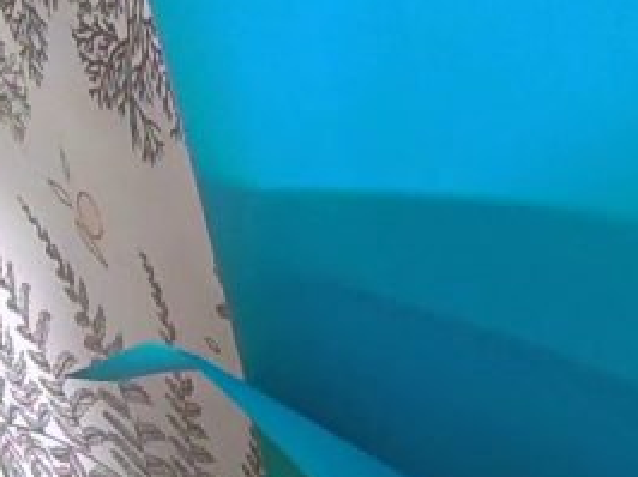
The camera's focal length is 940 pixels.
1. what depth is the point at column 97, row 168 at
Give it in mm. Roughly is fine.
142 millimetres
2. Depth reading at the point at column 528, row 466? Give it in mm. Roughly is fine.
80 millimetres
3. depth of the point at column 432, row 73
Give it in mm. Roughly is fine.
77 millimetres
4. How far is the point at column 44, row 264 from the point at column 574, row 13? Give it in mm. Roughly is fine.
128 millimetres
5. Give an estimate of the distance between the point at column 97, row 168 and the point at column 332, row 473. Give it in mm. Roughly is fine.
60 millimetres
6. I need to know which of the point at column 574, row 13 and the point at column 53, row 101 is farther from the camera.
the point at column 53, row 101
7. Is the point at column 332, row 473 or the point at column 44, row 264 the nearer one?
the point at column 332, row 473
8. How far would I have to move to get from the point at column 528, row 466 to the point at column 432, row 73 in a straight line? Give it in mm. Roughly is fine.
35 millimetres
